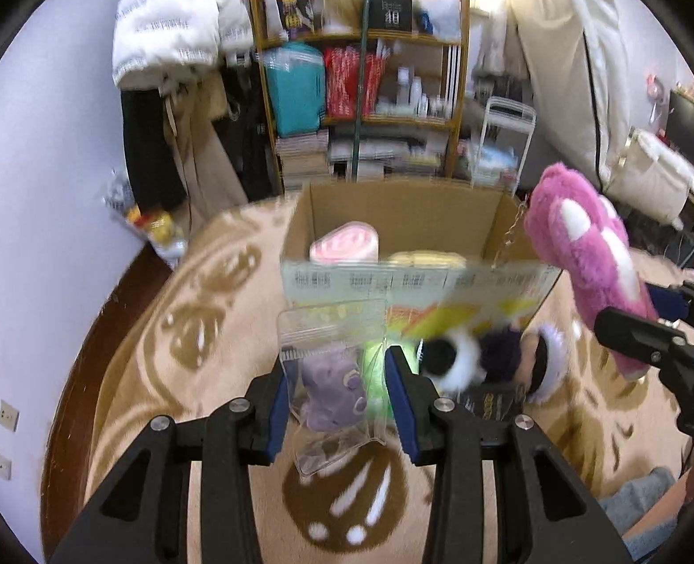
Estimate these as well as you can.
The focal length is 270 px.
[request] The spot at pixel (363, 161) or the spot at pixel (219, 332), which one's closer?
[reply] The spot at pixel (219, 332)
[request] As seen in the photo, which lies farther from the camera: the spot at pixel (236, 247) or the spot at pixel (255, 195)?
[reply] The spot at pixel (255, 195)
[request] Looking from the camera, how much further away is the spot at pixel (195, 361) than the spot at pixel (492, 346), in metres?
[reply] 0.039 m
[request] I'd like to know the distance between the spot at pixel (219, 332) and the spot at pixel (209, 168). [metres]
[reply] 0.799 m
